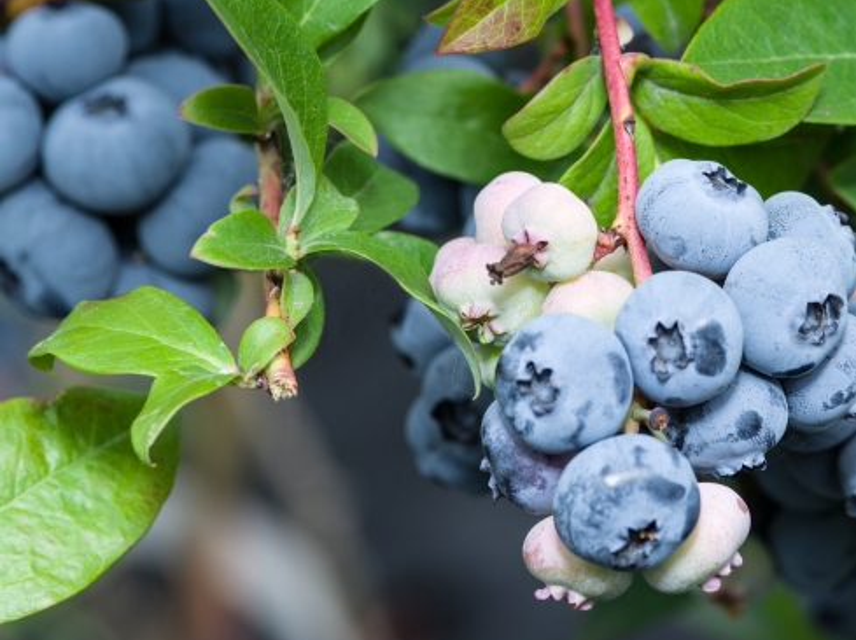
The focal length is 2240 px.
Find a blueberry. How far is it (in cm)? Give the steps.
Location: (627, 502)
Endpoints: (557, 525), (694, 480)
Size in pixels = √((694 − 557)² + (525 − 480)²) = 144 px
True size ≈ 1.4 cm
Distance from the camera = focal length × true size / size in pixels = 2240 × 1.4 / 144 = 21.8 cm
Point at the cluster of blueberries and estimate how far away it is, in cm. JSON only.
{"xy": [730, 387], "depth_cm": 23.2}
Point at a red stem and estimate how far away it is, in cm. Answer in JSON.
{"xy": [618, 118], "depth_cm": 24.4}
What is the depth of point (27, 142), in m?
0.300
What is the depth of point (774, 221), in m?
0.240
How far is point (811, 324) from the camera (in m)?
0.229
